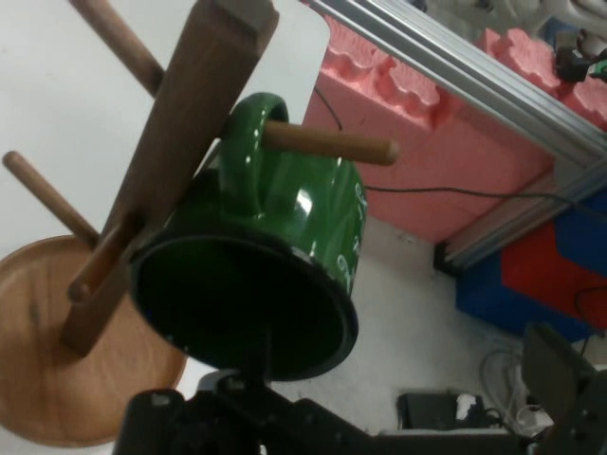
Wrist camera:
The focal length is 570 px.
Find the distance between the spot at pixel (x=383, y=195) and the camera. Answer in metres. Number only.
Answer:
1.32
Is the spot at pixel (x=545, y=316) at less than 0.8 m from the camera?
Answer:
no
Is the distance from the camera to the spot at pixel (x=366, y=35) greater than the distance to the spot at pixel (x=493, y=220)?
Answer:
no
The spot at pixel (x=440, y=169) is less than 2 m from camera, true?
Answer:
yes
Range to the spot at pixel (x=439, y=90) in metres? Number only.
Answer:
1.13
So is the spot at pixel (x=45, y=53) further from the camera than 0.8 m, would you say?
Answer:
no
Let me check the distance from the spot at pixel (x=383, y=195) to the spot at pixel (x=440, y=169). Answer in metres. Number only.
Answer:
0.16
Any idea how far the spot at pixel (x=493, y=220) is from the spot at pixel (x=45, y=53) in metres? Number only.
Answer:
1.00
